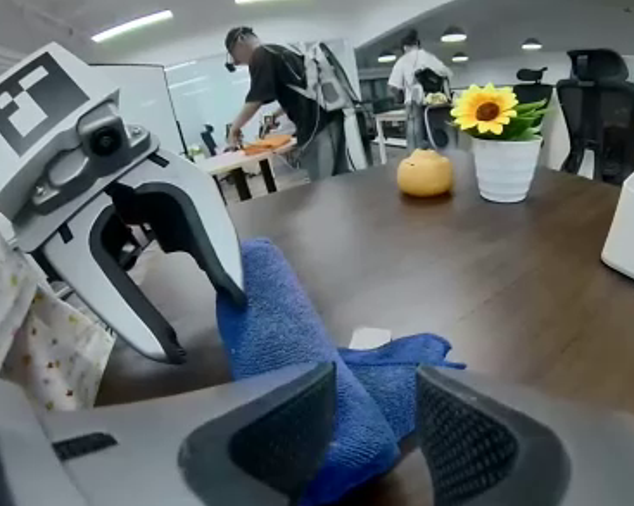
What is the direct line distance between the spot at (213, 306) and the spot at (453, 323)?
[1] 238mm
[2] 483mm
[1] 238mm
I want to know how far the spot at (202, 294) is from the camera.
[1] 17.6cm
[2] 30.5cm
[2] 30.5cm
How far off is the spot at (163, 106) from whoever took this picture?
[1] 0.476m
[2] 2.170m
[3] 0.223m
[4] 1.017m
[2] 2.170m
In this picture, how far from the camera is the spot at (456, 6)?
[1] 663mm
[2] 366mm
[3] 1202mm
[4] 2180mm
[4] 2180mm
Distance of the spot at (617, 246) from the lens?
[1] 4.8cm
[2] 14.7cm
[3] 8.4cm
[2] 14.7cm
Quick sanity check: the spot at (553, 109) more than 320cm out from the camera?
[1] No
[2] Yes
[1] No
